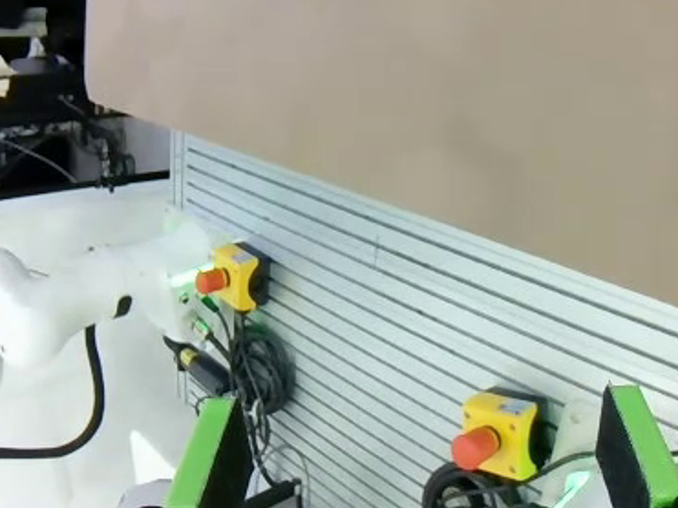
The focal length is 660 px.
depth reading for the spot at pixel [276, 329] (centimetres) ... 101.7
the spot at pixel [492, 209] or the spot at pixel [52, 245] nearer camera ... spot at pixel [492, 209]
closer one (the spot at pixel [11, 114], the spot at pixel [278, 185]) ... spot at pixel [278, 185]
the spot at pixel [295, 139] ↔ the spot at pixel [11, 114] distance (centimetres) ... 260.7
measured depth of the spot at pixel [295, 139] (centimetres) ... 67.8
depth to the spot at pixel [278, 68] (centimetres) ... 67.7
